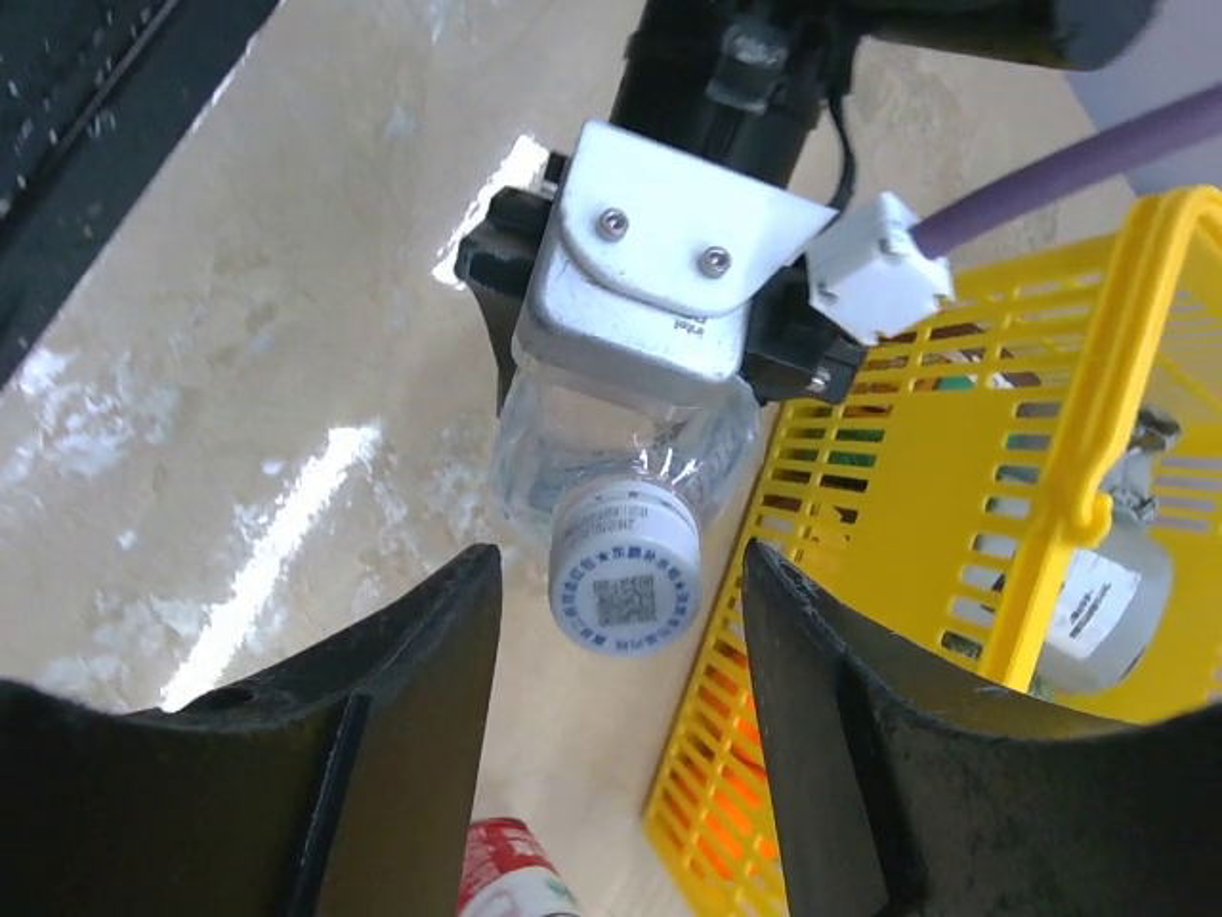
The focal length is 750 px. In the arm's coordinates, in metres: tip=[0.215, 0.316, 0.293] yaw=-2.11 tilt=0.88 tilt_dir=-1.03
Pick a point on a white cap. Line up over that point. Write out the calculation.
White cap: at (625, 545)
Going straight down, the gripper lands at: (619, 560)
Gap right in the picture ≈ -0.006 m
Gap up in the picture ≈ 0.006 m
Picture right, in the arm's axes = (cos(yaw), sin(yaw)) = (cos(-2.11), sin(-2.11)) = (-0.513, -0.858)
Picture up, in the arm's axes = (-sin(yaw), cos(yaw)) = (0.858, -0.513)
Move = gap right × picture right + gap up × picture up = -0.006 × (-0.513, -0.858) + 0.006 × (0.858, -0.513) = (0.008, 0.002) m
Target = tip + move = (0.215, 0.316) + (0.008, 0.002) = (0.223, 0.318) m
Length of the move = √(0.008² + 0.002²) = 0.008 m
Lined up before the move (within 0.02 m)? 0.008 < 0.02, so yes
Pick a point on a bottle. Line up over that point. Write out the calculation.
Bottle: at (608, 482)
Going straight down, the gripper lands at: (619, 560)
Gap right in the picture ≈ -0.001 m
Gap up in the picture ≈ 0.016 m
Picture right, in the arm's axes = (cos(yaw), sin(yaw)) = (cos(-2.11), sin(-2.11)) = (-0.513, -0.858)
Picture up, in the arm's axes = (-sin(yaw), cos(yaw)) = (0.858, -0.513)
Move = gap right × picture right + gap up × picture up = -0.001 × (-0.513, -0.858) + 0.016 × (0.858, -0.513) = (0.014, -0.007) m
Target = tip + move = (0.215, 0.316) + (0.014, -0.007) = (0.229, 0.309) m
Length of the move = √(0.014² + (-0.007)²) = 0.016 m
Lined up before the move (within 0.02 m)? 0.016 < 0.02, so yes
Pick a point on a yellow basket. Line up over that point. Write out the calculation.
Yellow basket: at (875, 488)
Going straight down, the gripper lands at: (619, 560)
Gap right in the picture ≈ 0.248 m
Gap up in the picture ≈ -0.025 m (measured parallel to the ground, though from here the point appears above the landing spot)
Picture right, in the arm's axes = (cos(yaw), sin(yaw)) = (cos(-2.11), sin(-2.11)) = (-0.513, -0.858)
Picture up, in the arm's axes = (-sin(yaw), cos(yaw)) = (0.858, -0.513)
Move = gap right × picture right + gap up × picture up = 0.248 × (-0.513, -0.858) + (-0.025) × (0.858, -0.513) = (-0.149, -0.200) m
Target = tip + move = (0.215, 0.316) + (-0.149, -0.200) = (0.066, 0.116) m
Length of the move = √((-0.149)² + (-0.200)²) = 0.249 m
Lined up before the move (within 0.02 m)? 0.249 ≥ 0.02, so no
